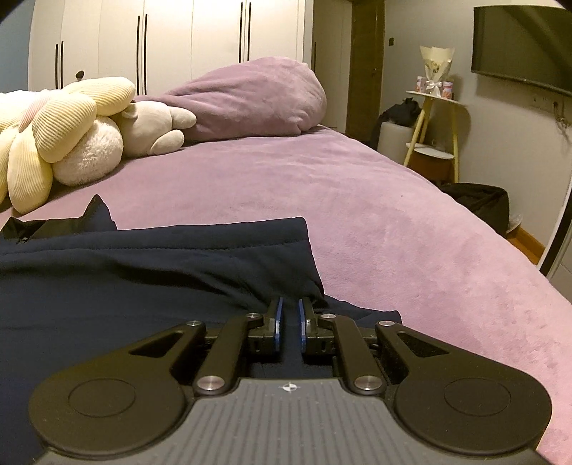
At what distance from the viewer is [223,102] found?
1.983ft

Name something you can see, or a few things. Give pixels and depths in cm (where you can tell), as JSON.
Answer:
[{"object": "side table", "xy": [434, 118]}, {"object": "purple pillow", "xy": [257, 96], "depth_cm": 60.7}, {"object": "wall TV", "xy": [522, 47]}, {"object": "garment", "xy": [142, 271], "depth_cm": 14.8}]

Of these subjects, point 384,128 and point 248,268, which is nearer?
point 248,268

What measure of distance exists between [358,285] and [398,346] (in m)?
0.115

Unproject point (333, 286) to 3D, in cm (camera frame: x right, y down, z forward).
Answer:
(3.1, 3.1, 18.5)

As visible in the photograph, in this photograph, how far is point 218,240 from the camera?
16.2 centimetres

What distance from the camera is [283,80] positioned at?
2.032 feet

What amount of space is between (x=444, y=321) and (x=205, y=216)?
244mm

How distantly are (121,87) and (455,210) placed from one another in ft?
2.186

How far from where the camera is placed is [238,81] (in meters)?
0.612

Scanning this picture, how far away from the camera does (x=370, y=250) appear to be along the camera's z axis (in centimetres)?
22.3

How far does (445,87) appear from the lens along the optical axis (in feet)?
4.299

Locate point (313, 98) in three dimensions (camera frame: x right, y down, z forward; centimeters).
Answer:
(6.7, -40.2, 67.2)

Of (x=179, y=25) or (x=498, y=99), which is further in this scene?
(x=179, y=25)

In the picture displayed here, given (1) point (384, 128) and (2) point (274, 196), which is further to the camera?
(1) point (384, 128)

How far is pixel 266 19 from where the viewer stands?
1443 millimetres

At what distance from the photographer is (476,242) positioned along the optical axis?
23.3 centimetres

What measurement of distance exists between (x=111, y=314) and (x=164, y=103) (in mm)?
663
